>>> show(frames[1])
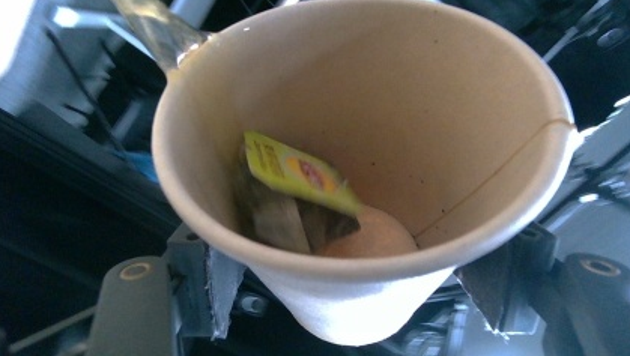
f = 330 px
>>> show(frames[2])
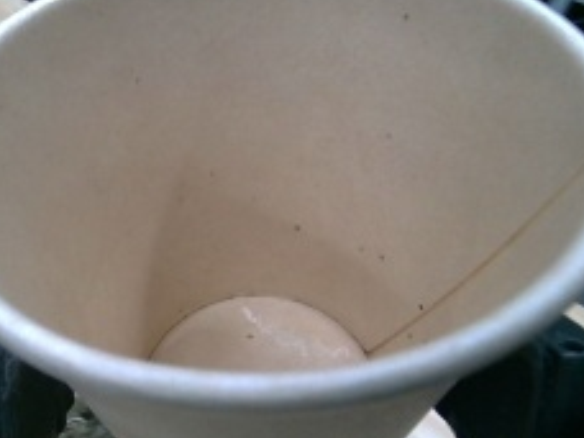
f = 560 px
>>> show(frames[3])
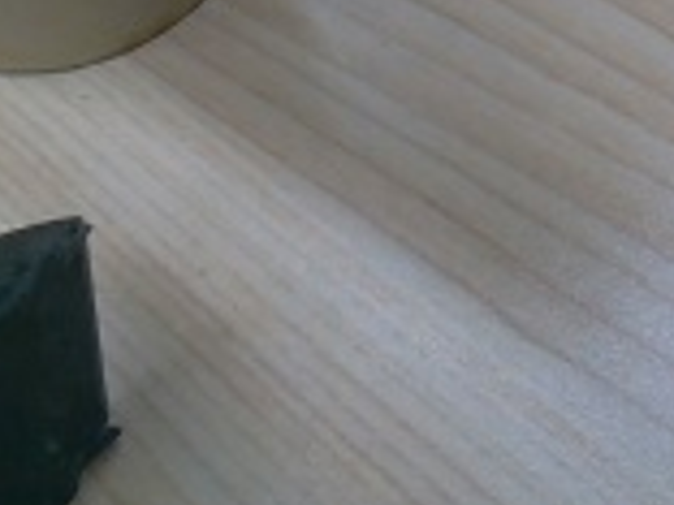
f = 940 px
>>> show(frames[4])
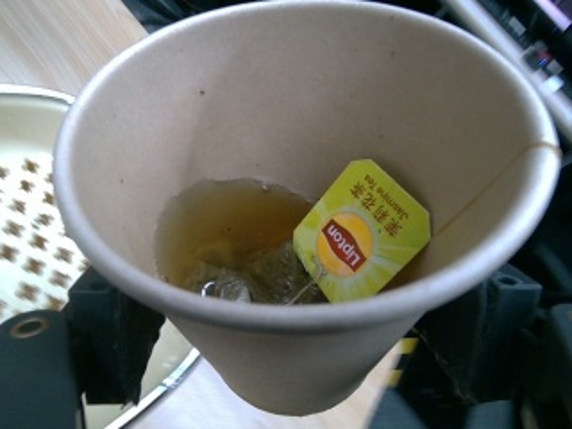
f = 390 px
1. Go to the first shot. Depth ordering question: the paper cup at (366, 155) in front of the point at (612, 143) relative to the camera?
Yes
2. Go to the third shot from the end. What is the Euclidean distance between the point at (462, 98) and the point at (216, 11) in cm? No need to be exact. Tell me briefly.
Roughly 4 cm in a straight line.
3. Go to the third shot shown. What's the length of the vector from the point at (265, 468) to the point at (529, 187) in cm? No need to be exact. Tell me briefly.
My estimate is 4 cm.
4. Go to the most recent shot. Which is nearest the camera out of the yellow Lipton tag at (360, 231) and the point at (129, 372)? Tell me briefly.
Looks like the point at (129, 372).
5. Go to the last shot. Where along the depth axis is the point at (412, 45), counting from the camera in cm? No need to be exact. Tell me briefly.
Around 8 cm.
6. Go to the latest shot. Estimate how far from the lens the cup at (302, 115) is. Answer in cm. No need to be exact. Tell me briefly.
The camera is 10 cm from the cup at (302, 115).
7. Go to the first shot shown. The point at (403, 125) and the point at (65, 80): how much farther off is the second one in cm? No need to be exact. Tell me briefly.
Around 150 cm, I think.
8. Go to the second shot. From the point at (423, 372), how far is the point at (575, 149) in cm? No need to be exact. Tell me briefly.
Roughly 4 cm in a straight line.
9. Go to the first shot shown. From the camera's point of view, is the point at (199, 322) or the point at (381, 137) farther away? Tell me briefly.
The point at (381, 137).
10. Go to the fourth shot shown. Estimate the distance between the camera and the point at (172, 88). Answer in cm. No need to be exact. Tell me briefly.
Depth: 8 cm.
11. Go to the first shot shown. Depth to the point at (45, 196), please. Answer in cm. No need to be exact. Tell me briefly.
I'd say 112 cm.
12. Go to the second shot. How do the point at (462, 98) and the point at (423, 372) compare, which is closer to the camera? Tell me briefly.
The point at (423, 372), I think.
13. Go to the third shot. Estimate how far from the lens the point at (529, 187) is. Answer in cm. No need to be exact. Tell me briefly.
11 cm.
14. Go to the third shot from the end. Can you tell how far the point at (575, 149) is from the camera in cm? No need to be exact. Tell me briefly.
Close to 7 cm.
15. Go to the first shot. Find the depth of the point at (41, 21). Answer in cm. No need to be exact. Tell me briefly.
About 133 cm from the camera.
